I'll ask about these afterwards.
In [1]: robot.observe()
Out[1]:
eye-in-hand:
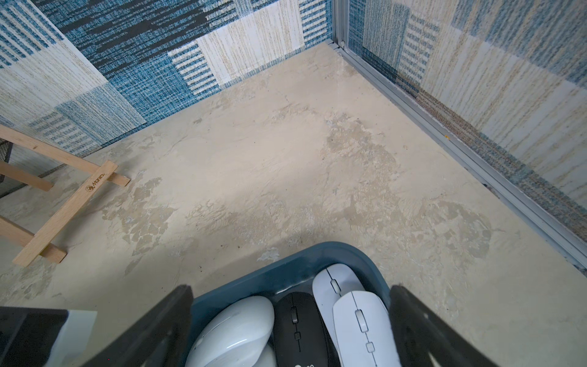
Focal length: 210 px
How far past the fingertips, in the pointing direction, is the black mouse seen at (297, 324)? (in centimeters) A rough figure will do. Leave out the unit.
8

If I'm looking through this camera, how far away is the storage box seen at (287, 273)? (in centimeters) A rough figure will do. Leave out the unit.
25

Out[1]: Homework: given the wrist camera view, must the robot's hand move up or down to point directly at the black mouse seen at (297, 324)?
down

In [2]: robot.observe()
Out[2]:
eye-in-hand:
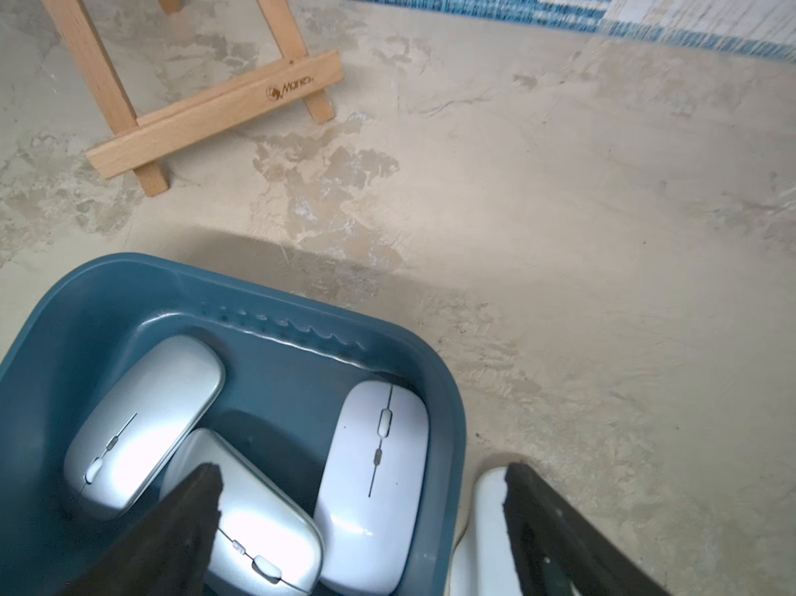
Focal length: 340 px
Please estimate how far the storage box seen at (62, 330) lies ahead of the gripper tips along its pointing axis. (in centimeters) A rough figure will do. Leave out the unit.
11

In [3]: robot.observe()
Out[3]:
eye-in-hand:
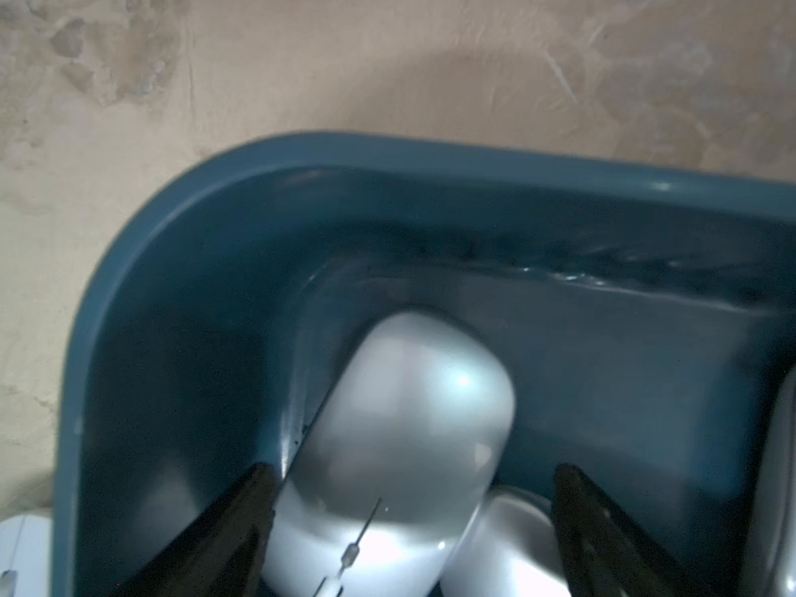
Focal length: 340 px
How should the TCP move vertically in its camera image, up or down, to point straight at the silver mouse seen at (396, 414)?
up

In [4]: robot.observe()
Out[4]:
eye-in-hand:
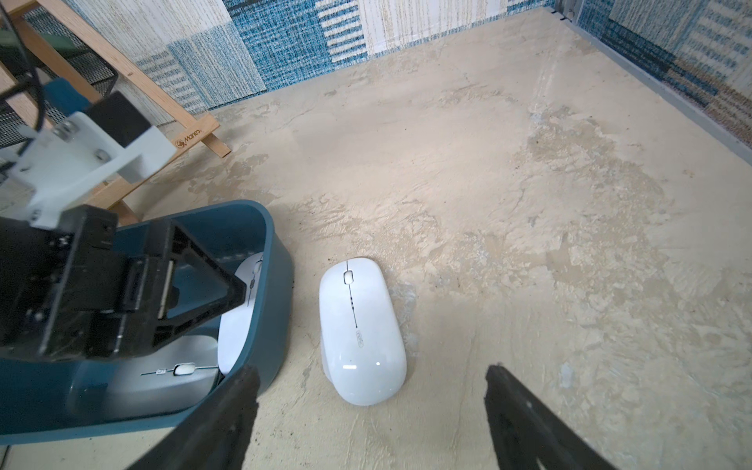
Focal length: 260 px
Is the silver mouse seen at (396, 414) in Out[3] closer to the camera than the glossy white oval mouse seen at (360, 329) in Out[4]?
Yes

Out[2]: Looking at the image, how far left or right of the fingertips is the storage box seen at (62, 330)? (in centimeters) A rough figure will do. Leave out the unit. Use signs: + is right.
-18

